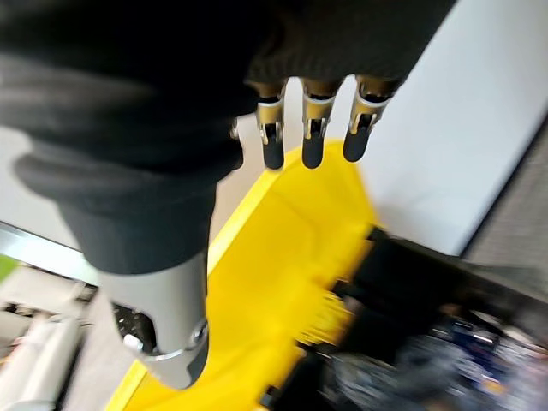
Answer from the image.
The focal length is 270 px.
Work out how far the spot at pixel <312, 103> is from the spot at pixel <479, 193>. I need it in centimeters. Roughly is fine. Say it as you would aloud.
Fifty-seven centimetres.
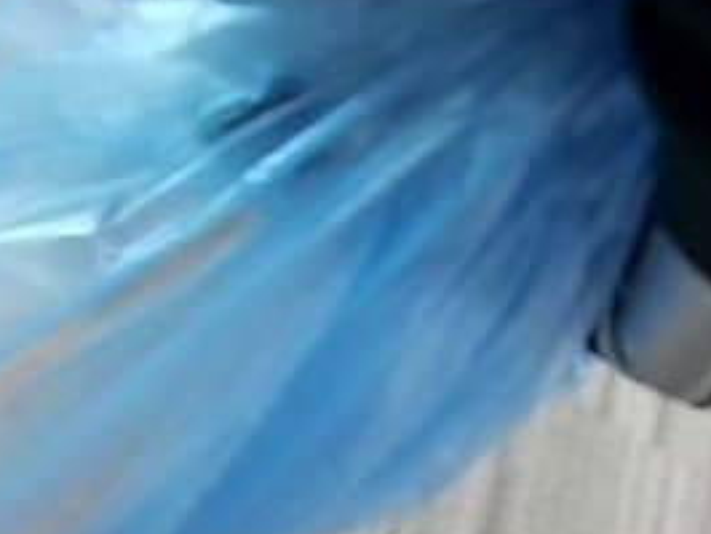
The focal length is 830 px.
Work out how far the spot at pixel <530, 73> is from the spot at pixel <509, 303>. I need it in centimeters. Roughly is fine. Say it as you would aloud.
Three centimetres.
